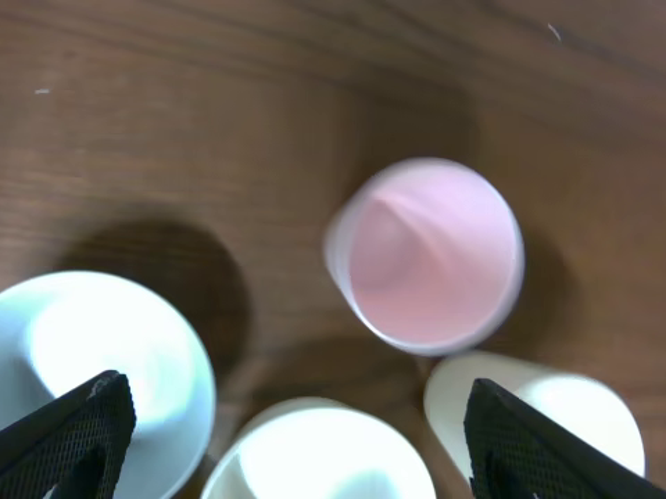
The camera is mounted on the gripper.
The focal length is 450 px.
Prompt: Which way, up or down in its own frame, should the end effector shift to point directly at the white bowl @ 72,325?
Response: In the tool frame, pointing straight at the white bowl @ 72,325 requires the gripper to move down.

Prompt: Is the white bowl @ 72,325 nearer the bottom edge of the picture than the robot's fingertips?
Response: No.

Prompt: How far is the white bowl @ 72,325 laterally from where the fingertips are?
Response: To be in line with the white bowl @ 72,325, the fingertips should slide 12.0 centimeters to the left.

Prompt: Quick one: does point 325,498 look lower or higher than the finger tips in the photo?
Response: Point 325,498 is lower in the photo.

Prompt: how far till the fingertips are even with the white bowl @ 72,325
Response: To be level with the white bowl @ 72,325, the gripper must still advance 13.0 centimeters.

